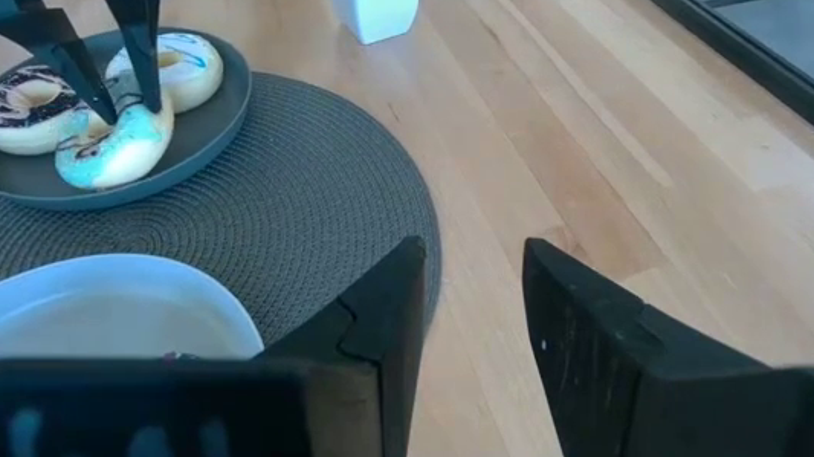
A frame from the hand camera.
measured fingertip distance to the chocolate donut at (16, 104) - 387 millimetres.
